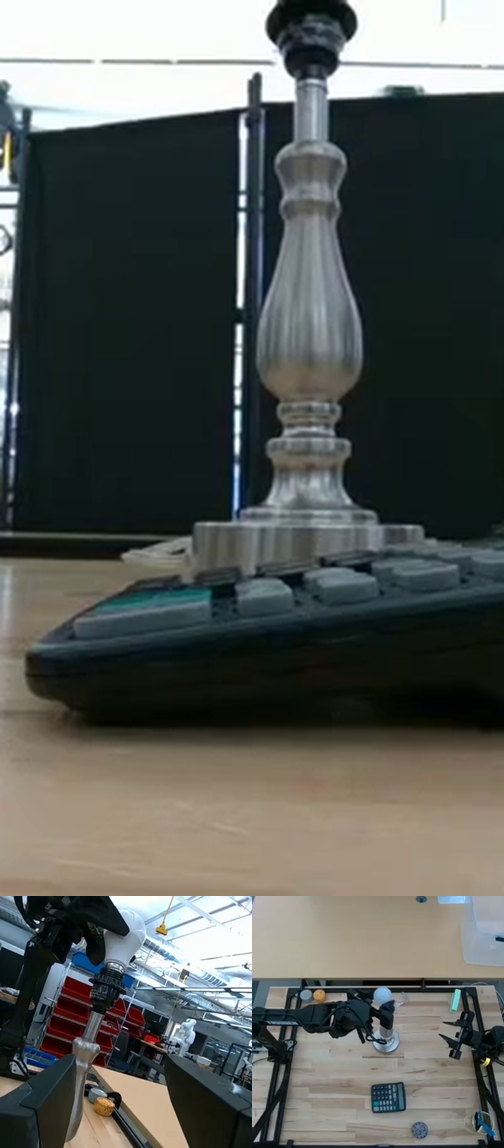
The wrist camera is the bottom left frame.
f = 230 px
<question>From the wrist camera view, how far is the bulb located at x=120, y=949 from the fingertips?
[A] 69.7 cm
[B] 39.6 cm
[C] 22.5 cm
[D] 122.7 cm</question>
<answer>C</answer>
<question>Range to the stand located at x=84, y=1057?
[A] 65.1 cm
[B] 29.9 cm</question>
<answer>B</answer>
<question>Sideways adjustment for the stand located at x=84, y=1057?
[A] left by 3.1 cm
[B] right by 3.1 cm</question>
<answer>A</answer>
